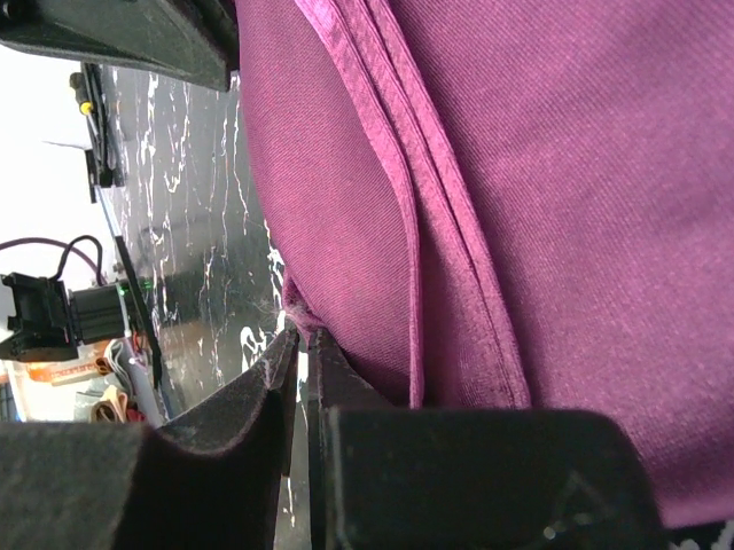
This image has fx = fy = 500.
Question: Horizontal alignment with the purple cloth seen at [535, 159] requires moving which way, left or right?
Answer: right

